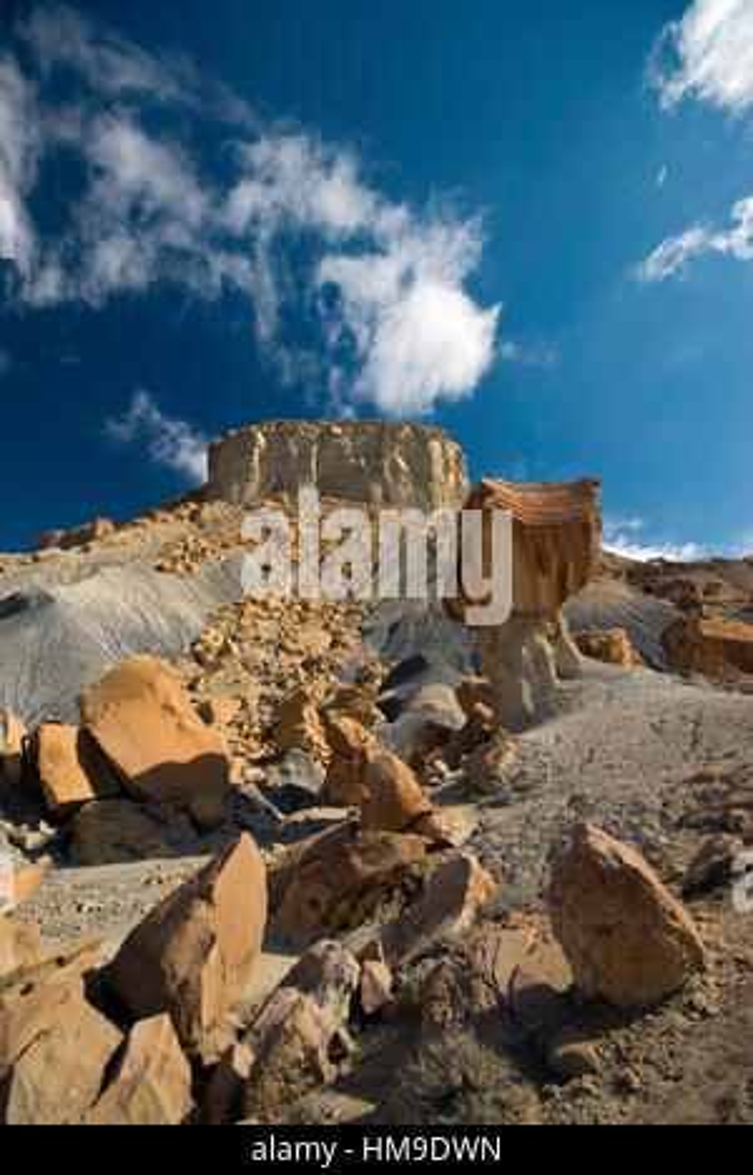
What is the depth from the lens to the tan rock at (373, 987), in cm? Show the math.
Opposite edges: (373, 960), (371, 1016)
Actual size across the line of sight ≈ 32.6 cm
Apparent size = sqrt((373 - 371)^2 + (1016 - 960)^2) = 56 px
Focal length ≈ 620 px
Depth = focal length * actual size / apparent size = 620 * 32.6 / 56 = 360.9 cm
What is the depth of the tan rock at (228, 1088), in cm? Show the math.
Opposite edges: (238, 1041), (217, 1125)
Actual size across the line of sight ≈ 40.0 cm
Apparent size = sqrt((238 - 217)^2 + (1125 - 1041)^2) = 87 px
Depth = focal length * actual size / apparent size = 620 * 40.0 / 87 = 285.1 cm
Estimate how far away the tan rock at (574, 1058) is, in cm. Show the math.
Opposite edges: (548, 1061), (600, 1061)
Actual size across the line of sight ≈ 20.9 cm
Apparent size = 600 - 548 = 52 px
Depth = focal length * actual size / apparent size = 620 * 20.9 / 52 = 249.2 cm
